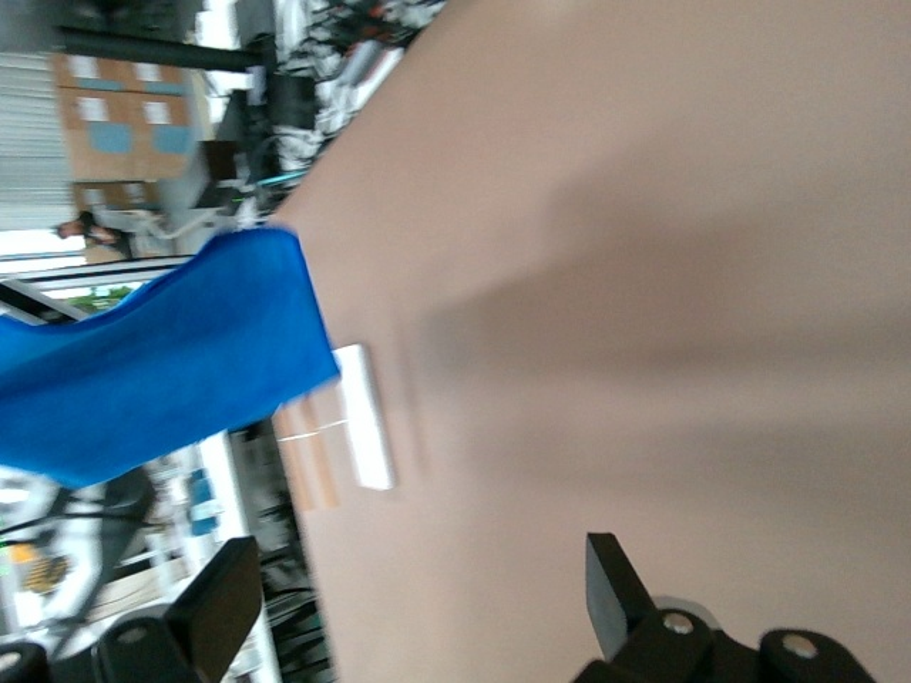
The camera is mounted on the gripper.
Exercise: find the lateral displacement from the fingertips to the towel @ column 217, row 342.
It's 14.6 cm left.

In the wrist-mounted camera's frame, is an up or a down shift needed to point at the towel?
Head up to aim at the towel.

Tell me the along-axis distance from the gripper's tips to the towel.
20.5 cm from the fingertips.

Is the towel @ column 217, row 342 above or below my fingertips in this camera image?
The towel @ column 217, row 342 appears above the fingertips in the camera image.

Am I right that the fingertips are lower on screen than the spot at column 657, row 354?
Yes.

